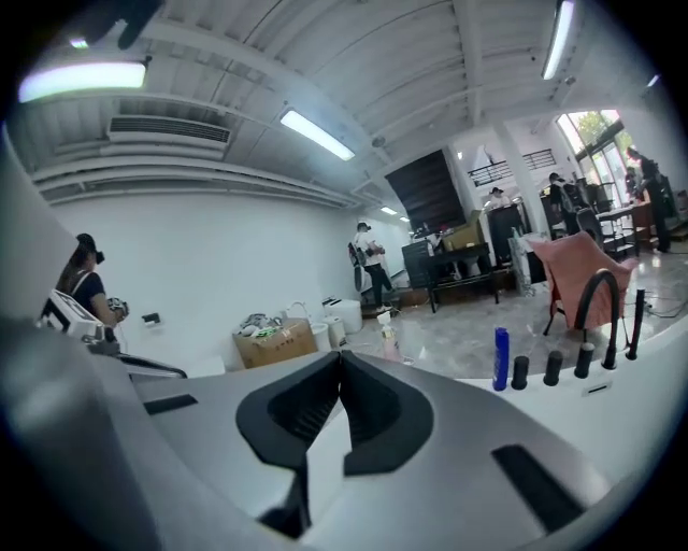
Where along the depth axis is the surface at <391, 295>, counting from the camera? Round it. 316 cm.
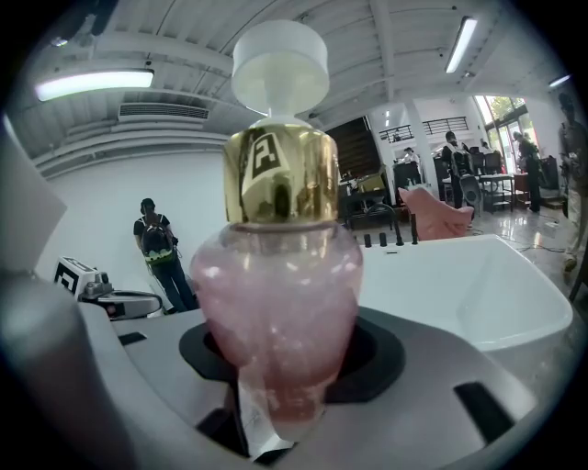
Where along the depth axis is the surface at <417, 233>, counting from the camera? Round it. 126 cm.
